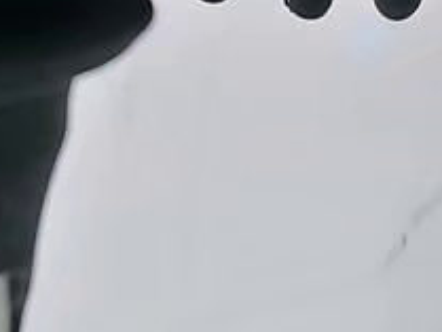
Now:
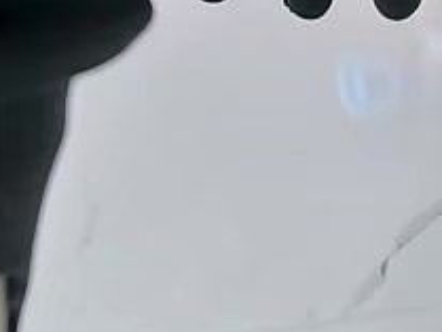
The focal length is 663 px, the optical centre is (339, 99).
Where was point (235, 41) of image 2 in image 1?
[289, 99]
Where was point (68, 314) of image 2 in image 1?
[177, 310]
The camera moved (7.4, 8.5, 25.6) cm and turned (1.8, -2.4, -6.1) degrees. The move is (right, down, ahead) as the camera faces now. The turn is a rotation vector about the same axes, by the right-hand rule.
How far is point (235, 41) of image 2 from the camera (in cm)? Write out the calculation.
In image 1: (289, 99)
Lens distortion: small
Without the rotation = (289, 99) rotated by (-1.8, 2.4, 6.1) degrees = (316, 116)
Shift in x = 316 − 235 = 81 px
Pixels from centre = 316 − 339 = -23 px
Depth = (focal length × move right − pixels from centre × move ahead) / shift = (663 × 7.4 − (-23) × 25.6) / 81 = (4906.2 − (-588.8)) / 81 = 5495 / 81 = 67.8 cm
